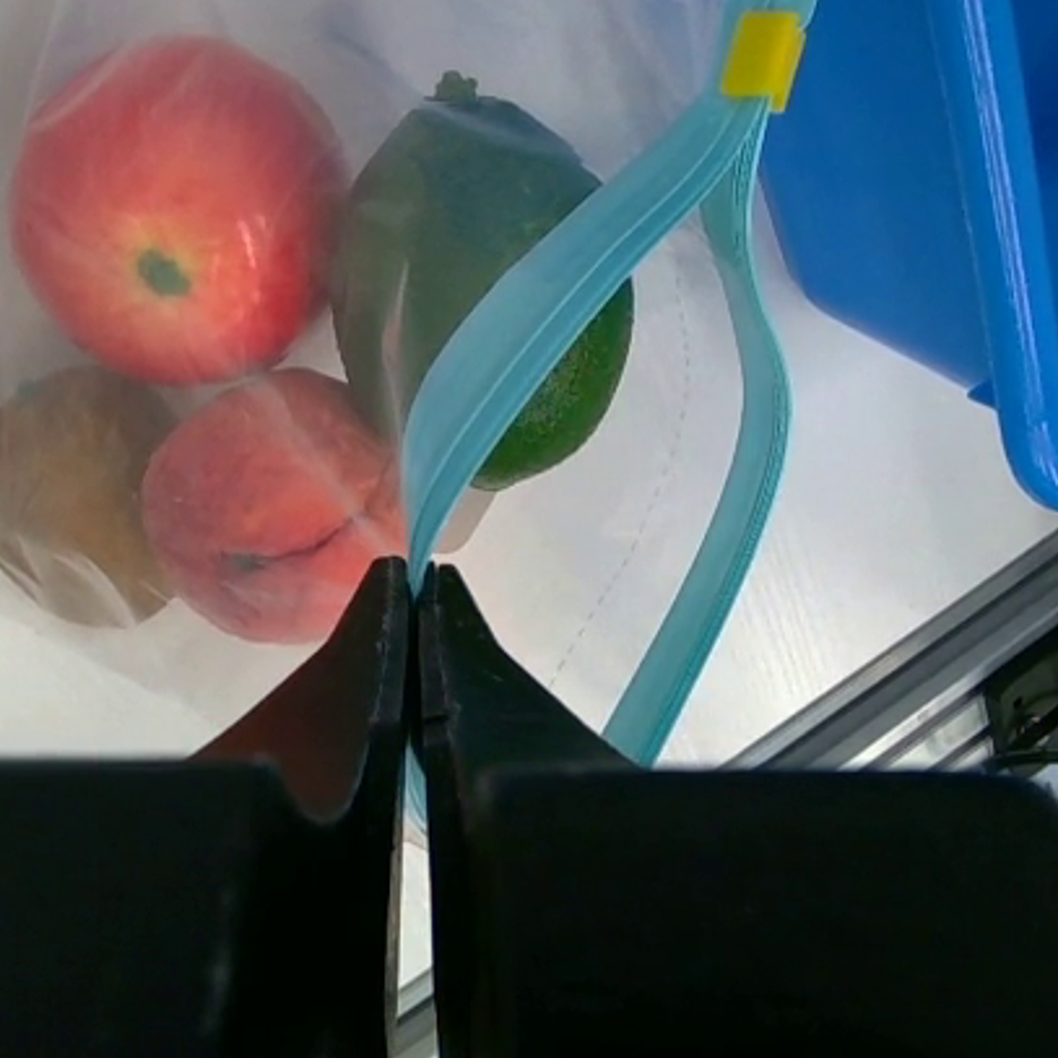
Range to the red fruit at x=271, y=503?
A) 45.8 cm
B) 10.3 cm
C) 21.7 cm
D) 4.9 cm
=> C
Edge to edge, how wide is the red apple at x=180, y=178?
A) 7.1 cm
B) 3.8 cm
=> A
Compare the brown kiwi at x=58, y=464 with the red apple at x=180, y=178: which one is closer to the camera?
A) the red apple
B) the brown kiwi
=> A
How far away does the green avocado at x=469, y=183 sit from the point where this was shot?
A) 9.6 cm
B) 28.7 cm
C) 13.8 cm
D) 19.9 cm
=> D
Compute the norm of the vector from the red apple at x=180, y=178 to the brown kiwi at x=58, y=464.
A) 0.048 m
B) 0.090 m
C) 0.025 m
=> B
